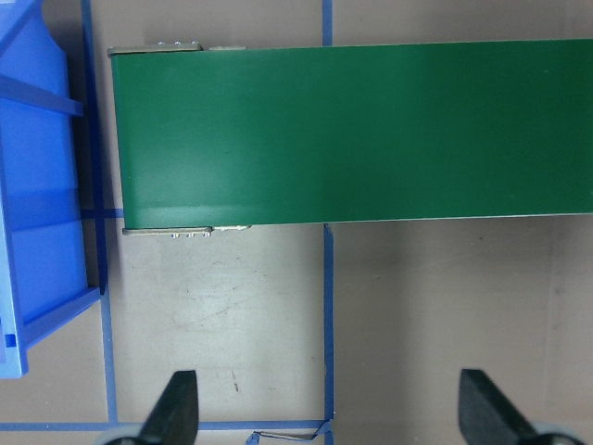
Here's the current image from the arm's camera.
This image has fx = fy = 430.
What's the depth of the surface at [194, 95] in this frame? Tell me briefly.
I'd say 369 millimeters.
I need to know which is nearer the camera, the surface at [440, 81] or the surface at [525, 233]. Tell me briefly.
The surface at [440, 81], by the look of it.
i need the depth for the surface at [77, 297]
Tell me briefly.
421 millimeters from the camera.
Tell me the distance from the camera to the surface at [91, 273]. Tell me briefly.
456 millimeters from the camera.
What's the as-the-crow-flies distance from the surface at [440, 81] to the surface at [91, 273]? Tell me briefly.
~395 millimeters
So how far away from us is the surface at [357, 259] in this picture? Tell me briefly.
I'd estimate 456 millimeters.
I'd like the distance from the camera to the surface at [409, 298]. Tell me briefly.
Roughly 460 millimeters.
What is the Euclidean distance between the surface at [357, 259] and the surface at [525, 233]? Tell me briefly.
Looks like 179 millimeters.
